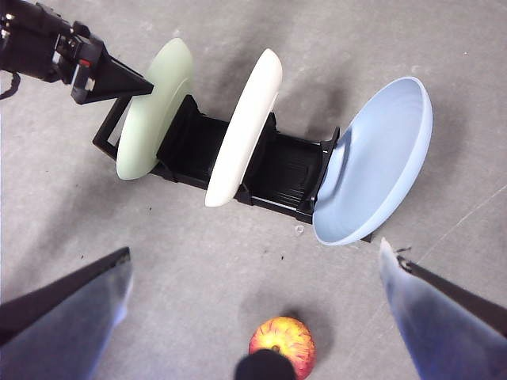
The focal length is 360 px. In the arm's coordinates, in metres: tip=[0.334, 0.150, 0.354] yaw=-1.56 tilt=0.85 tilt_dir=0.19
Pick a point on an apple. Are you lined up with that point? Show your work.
Apple: at (281, 341)
Spot straight below the gripper: (309, 332)
Gap right in the picture ≈ 0.011 m (measured in the arm's xy plane; from this camera angle, the point appears left of the landing spot)
Gap up in the picture ≈ -0.030 m
Picture right, in the arm's axes = (cos(yaw), sin(yaw)) = (cos(-1.56), sin(-1.56)) = (0.011, -1.000)
Picture up, in the arm's axes = (-sin(yaw), cos(yaw)) = (1.000, 0.011)
Move = gap right * picture right + gap up * picture up = 0.011 * (0.011, -1.000) + (-0.030) * (1.000, 0.011) = (-0.030, -0.011) m
Goal = tip + move = (0.334, 0.150) + (-0.030, -0.011) = (0.304, 0.139) m
Distance to move = sqrt((-0.030)^2 + (-0.011)^2) = 0.032 m
Lined up (within 0.02 m)? 0.032 >= 0.02, so no
